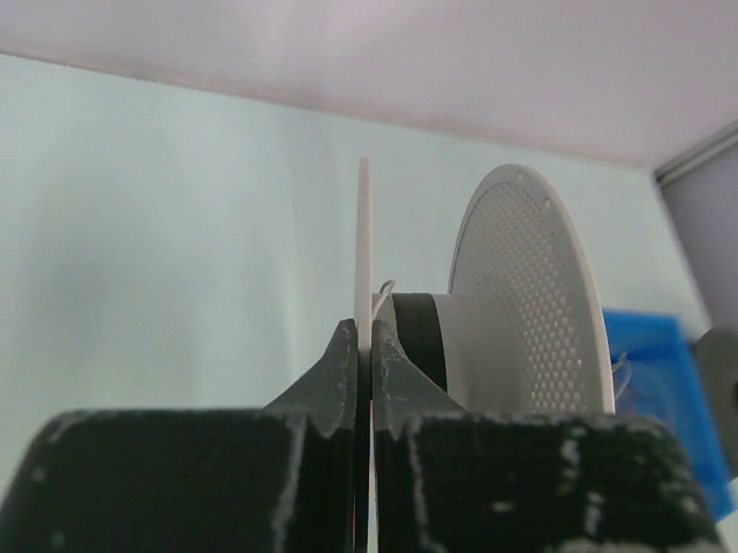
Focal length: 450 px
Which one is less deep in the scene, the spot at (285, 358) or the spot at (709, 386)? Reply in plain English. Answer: Checking the spot at (285, 358) against the spot at (709, 386), the one with less depth is the spot at (285, 358).
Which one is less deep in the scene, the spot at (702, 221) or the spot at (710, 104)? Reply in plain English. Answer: Checking the spot at (702, 221) against the spot at (710, 104), the one with less depth is the spot at (710, 104).
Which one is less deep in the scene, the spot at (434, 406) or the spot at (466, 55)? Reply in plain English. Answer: Checking the spot at (434, 406) against the spot at (466, 55), the one with less depth is the spot at (434, 406).
